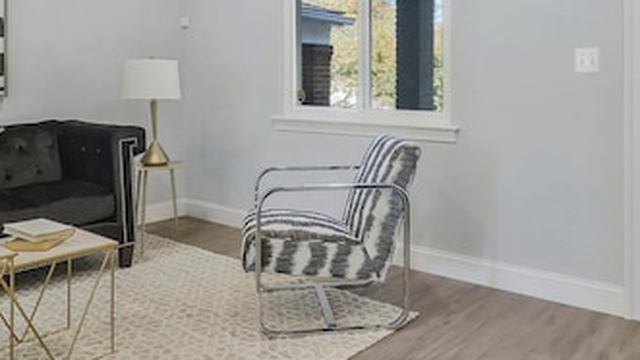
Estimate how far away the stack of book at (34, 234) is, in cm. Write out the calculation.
Edges: (2, 231), (75, 230)
True span ≈ 29.4 cm
Apparent span = √((75 - 2)² + (231 - 230)²) = 73 px
Focal length ≈ 580 px
Distance from the camera = focal length · true span / apparent span = 580 · 29.4 / 73 = 233.6 cm
